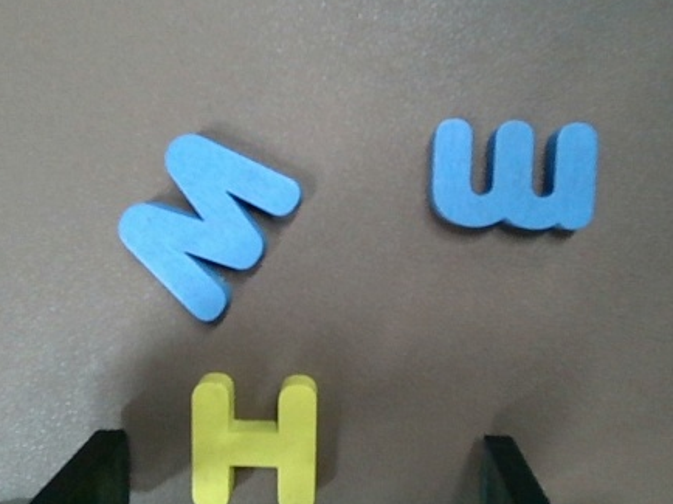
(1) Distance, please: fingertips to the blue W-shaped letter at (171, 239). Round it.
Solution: 7 centimeters
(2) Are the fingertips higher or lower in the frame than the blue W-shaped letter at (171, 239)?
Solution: lower
